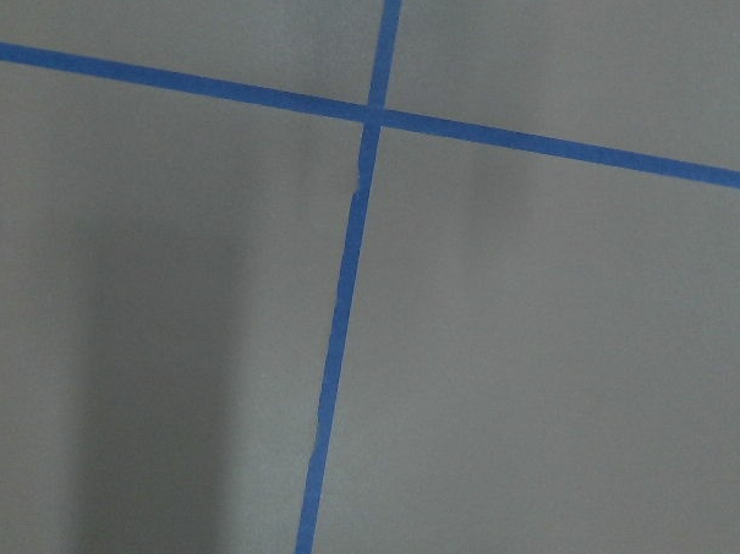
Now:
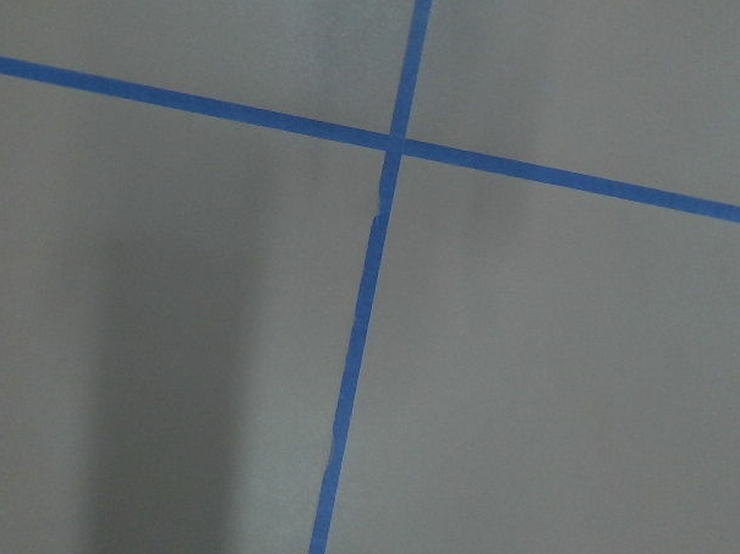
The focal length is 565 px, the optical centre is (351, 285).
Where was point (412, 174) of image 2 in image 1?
[392, 146]
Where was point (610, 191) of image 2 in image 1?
[603, 158]
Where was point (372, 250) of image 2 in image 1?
[353, 227]
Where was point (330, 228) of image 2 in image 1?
[309, 205]
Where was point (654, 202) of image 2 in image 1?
[650, 169]
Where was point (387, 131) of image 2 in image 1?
[364, 101]
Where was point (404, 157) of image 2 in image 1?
[383, 128]
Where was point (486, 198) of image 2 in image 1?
[471, 170]
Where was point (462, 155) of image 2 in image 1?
[446, 125]
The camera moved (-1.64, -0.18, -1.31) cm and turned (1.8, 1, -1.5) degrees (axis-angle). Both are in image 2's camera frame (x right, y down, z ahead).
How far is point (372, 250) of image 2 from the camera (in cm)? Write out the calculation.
Same point in image 1: (353, 227)
Lens distortion: small
Corrected for the turn = (353, 227) rotated by (-1.8, -1, 1.5) degrees = (344, 245)
Shift in x = 344 - 372 = -28 px
Pixels from centre = 344 - 351 = -7 px
Depth = (focal length * move right - pixels from centre * move ahead) / shift = (565 * (-1.64) - (-7) * (-1.31)) / (-28) = (-926.6 - 9.17) / (-28) = -935.77 / (-28) = 33.4 cm
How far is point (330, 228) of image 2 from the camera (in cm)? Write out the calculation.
Same point in image 1: (309, 205)
Lens distortion: small
Corrected for the turn = (309, 205) rotated by (-1.8, -1, 1.5) degrees = (301, 222)
Shift in x = 301 - 330 = -29 px
Pixels from centre = 301 - 351 = -50 px
Depth = (focal length * move right - pixels from centre * move ahead) / shift = (565 * (-1.64) - (-50) * (-1.31)) / (-29) = (-926.6 - 65.5) / (-29) = -992.1 / (-29) = 34.2 cm
